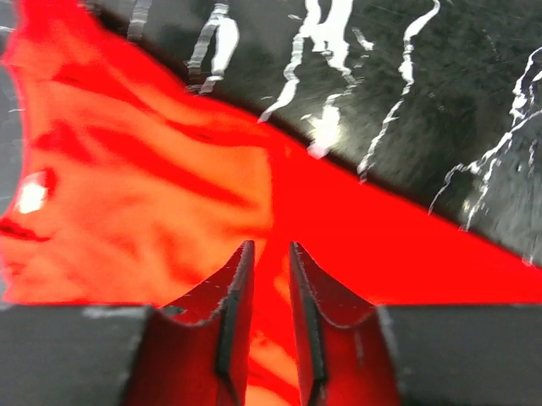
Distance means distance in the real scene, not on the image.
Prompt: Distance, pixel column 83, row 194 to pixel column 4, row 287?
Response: Looks like 15.8 cm.

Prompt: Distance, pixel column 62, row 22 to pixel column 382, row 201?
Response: Looks like 21.4 cm.

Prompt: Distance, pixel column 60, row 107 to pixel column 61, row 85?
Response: Looks like 1.6 cm.

